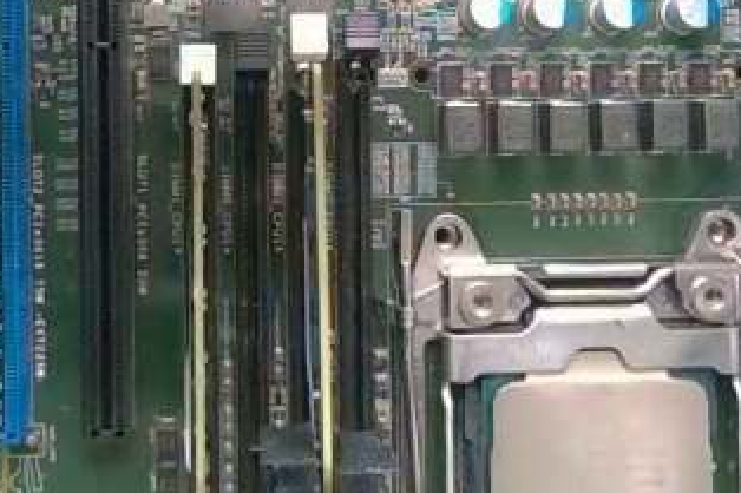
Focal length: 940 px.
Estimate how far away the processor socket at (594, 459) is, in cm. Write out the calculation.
Physical size ≈ 4.4 cm
Opposite edges: (491, 459), (711, 461)
Size in the image = √((711 - 491)² + (461 - 459)²) = 220 px
Distance from the camera = focal length · physical size / size in the image = 940 · 4.4 / 220 = 18.8 cm
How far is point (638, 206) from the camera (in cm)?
19.0
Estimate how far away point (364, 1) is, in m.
0.19
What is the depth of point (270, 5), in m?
0.19
